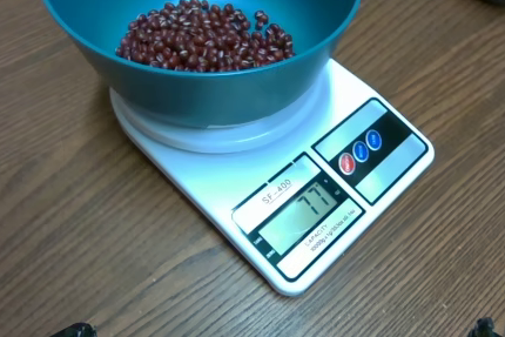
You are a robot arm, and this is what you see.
Comparing the teal bowl at (195, 99) and the white scale at (294, 176), the more distant object is the white scale.
The width across the display at (310, 206) works out to 2 cm.
The camera is separated from the display at (310, 206) by 23 cm.
As the crow flies, the display at (310, 206) to the teal bowl at (195, 99) is 9 cm.
